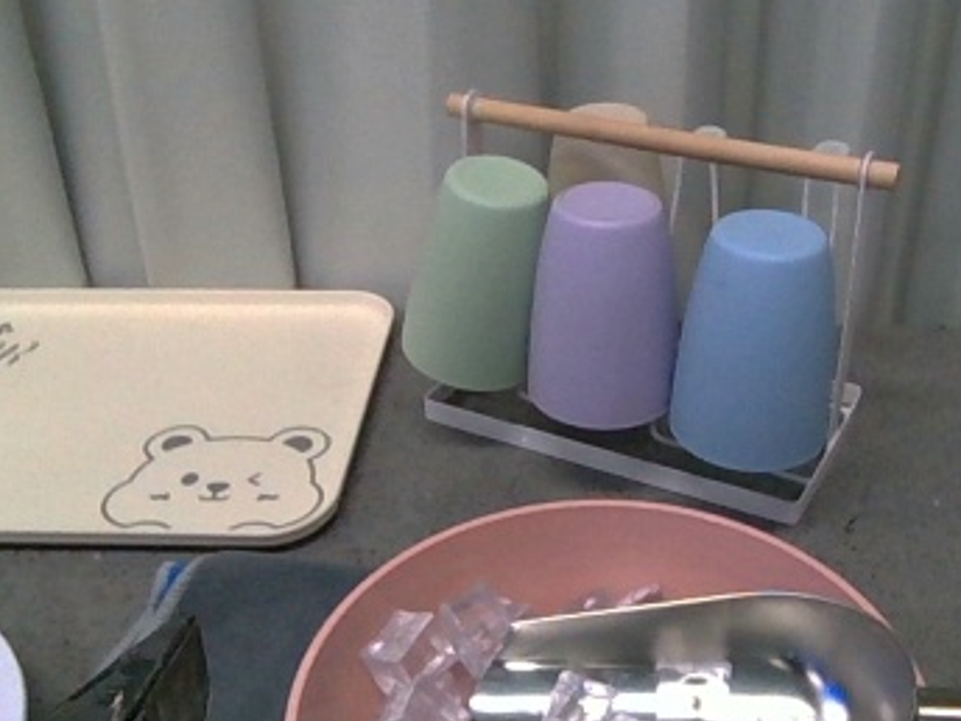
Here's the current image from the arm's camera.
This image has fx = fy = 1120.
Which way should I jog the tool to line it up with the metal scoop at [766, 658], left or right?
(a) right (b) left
a
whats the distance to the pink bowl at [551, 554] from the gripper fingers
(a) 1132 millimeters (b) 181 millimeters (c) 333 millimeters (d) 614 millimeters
c
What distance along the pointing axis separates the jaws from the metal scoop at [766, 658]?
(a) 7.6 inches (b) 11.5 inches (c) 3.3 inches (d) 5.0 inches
a
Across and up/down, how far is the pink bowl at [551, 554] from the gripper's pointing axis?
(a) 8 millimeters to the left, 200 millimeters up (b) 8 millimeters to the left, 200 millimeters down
b
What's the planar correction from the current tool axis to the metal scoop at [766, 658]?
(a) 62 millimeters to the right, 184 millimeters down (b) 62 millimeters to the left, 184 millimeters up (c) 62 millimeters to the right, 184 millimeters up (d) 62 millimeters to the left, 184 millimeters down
a
